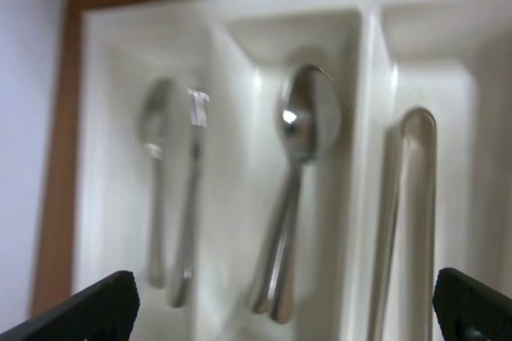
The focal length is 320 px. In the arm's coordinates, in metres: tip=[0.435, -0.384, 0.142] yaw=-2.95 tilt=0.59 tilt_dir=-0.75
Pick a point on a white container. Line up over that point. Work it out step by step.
White container: at (475, 59)
Spot straight below the gripper: (348, 233)
Offset right in the image ≈ 0.073 m
Offset up in the image ≈ 0.108 m
Image right, in the arm's axes = (cos(yaw), sin(yaw)) = (cos(-2.95), sin(-2.95)) = (-0.982, -0.190)
Image up, in the arm's axes = (-sin(yaw), cos(yaw)) = (0.190, -0.982)
Move = offset right × image right + offset up × image up = 0.073 × (-0.982, -0.190) + 0.108 × (0.190, -0.982) = (-0.051, -0.120) m
New position = tip + move = (0.435, -0.384) + (-0.051, -0.120) = (0.384, -0.504) m
Distance to move = √((-0.051)² + (-0.120)²) = 0.130 m
Already lined up (within 0.02 m)? 0.130 ≥ 0.02, so no
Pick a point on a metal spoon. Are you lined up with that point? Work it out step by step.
Metal spoon: at (152, 121)
Spot straight below the gripper: (348, 233)
Offset right in the image ≈ -0.177 m
Offset up in the image ≈ 0.082 m
Image right, in the arm's axes = (cos(yaw), sin(yaw)) = (cos(-2.95), sin(-2.95)) = (-0.982, -0.190)
Image up, in the arm's axes = (-sin(yaw), cos(yaw)) = (0.190, -0.982)
Move = offset right × image right + offset up × image up = -0.177 × (-0.982, -0.190) + 0.082 × (0.190, -0.982) = (0.189, -0.047) m
New position = tip + move = (0.435, -0.384) + (0.189, -0.047) = (0.624, -0.431) m
Distance to move = √(0.189² + (-0.047)²) = 0.195 m
Lined up (within 0.02 m)? 0.195 ≥ 0.02, so no
